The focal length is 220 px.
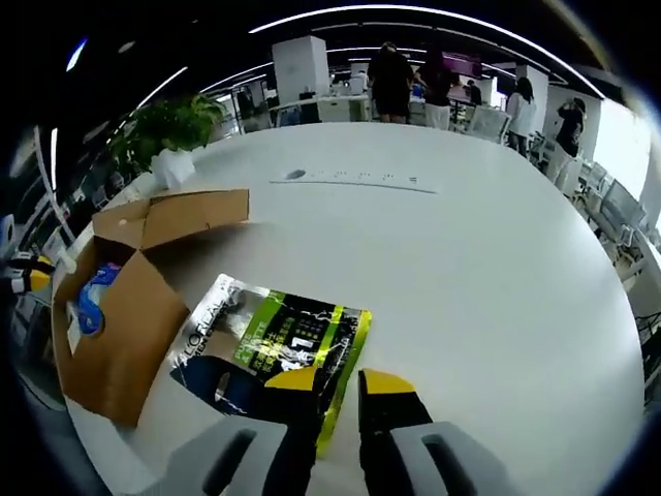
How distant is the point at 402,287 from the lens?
0.627 ft

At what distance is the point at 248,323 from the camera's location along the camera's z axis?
0.560 feet

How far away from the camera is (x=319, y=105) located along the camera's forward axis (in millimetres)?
2482

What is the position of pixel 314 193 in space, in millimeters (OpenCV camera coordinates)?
(-38, -113, 324)

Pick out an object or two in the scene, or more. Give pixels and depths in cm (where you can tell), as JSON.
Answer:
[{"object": "grey disc", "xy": [296, 175], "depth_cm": 38.5}, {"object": "box", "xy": [115, 320]}]

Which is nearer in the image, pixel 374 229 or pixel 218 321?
pixel 218 321

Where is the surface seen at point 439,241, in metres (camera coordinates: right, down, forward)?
(0.114, -0.029, 0.229)

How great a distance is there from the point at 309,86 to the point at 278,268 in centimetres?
564.7

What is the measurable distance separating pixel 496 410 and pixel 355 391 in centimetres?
11.1

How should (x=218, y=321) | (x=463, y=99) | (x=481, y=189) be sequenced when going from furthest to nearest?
1. (x=463, y=99)
2. (x=481, y=189)
3. (x=218, y=321)

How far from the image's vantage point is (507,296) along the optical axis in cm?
16.9

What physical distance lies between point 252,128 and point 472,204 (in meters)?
6.029

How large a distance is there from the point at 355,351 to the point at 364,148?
19.01 inches

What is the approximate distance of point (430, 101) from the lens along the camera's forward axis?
1.851 m

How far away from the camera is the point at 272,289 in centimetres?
20.0

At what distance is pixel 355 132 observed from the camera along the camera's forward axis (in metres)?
0.614

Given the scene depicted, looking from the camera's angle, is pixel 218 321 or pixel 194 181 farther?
pixel 194 181

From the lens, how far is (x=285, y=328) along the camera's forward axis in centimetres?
16.6
